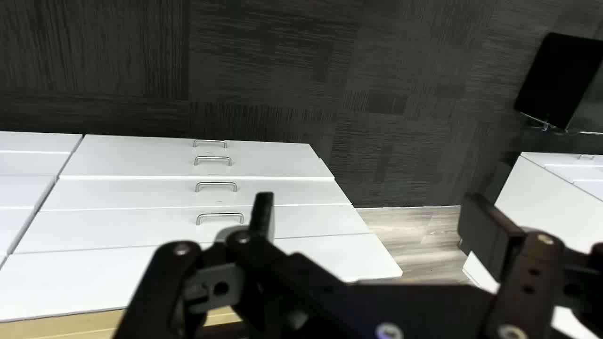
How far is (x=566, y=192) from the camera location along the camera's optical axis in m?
1.547

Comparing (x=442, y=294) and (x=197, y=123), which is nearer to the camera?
(x=442, y=294)

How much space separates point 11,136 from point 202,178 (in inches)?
23.25

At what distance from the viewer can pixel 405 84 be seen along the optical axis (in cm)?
151.8

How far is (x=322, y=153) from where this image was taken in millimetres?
1568

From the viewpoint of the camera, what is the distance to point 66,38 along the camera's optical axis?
1071mm

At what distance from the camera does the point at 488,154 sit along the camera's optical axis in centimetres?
186.2

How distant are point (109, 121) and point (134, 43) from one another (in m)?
0.297

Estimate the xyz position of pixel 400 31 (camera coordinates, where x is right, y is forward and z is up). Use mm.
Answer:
(388, 1385, 560)

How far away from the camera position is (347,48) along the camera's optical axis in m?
1.357

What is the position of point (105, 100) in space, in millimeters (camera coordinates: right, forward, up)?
(-681, 1191, 244)

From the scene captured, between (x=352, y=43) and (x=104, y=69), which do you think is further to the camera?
(x=352, y=43)

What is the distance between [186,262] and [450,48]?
163.6 centimetres

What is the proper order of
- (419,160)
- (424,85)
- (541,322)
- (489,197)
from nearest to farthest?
(541,322) → (424,85) → (419,160) → (489,197)

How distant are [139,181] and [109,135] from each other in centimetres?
33.3

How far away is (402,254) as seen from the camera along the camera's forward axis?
80.99 inches

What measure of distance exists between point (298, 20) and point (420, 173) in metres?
0.997

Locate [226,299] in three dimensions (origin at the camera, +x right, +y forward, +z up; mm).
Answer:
(-26, 115, -43)

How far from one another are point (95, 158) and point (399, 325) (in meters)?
1.120

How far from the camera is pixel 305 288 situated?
0.280 feet

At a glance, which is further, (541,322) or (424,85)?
(424,85)

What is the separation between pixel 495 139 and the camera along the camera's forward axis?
1826mm

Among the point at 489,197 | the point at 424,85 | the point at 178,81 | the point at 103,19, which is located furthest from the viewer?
the point at 489,197
